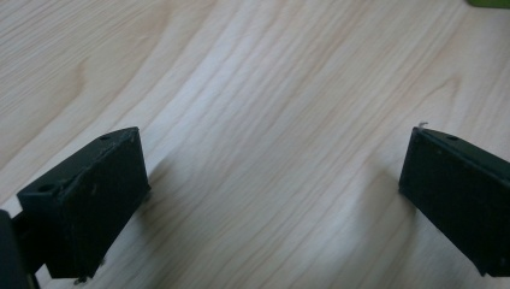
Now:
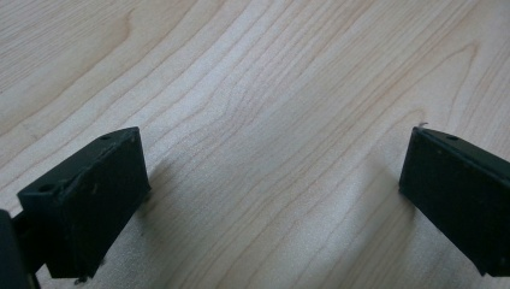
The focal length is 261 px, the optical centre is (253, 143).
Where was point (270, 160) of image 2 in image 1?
[241, 232]
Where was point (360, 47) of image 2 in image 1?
[335, 89]
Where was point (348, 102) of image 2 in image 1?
[324, 155]
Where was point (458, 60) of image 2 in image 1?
[439, 97]
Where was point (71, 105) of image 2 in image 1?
[16, 179]
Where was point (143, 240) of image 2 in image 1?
moved
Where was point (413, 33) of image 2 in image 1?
[390, 68]
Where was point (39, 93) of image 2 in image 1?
out of view
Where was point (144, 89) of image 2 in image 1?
hidden
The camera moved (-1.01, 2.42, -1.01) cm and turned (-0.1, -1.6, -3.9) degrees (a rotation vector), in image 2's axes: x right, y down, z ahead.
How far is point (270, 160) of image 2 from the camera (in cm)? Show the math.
In image 1: (241, 232)
Lens distortion: small
With the camera's turn undone = (241, 232) rotated by (0.1, 1.6, 3.9) degrees = (242, 231)
Parallax in y = 231 − 160 = 71 px
Pixels from centre = 231 − 143 = 88 px
Depth = (focal length × move down − pixels from centre × move ahead) / parallax = (261 × 2.42 − 88 × (-1.01)) / 71 = (631.62 − (-88.88)) / 71 = 720.5 / 71 = 10.1 cm
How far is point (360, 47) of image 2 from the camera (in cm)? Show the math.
In image 1: (335, 89)
Lens distortion: small
With the camera's turn undone = (335, 89) rotated by (0.1, 1.6, 3.9) degrees = (347, 94)
Parallax in y = 94 − 47 = 47 px
Pixels from centre = 94 − 143 = -49 px
Depth = (focal length × move down − pixels from centre × move ahead) / parallax = (261 × 2.42 − (-49) × (-1.01)) / 47 = (631.62 − 49.49) / 47 = 582.13 / 47 = 12.4 cm
